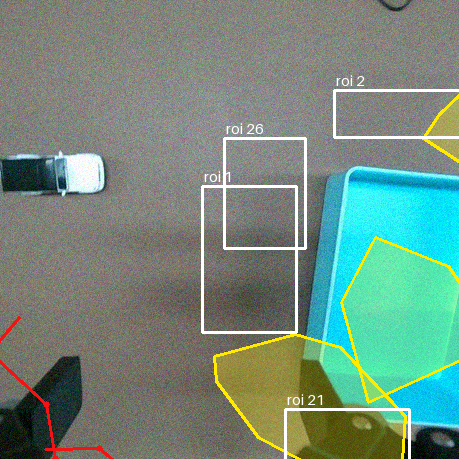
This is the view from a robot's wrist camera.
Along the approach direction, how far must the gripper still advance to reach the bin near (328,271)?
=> 298 mm
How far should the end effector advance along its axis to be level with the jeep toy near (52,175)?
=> 342 mm
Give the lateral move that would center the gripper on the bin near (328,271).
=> 150 mm to the right
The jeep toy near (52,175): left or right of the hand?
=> Left
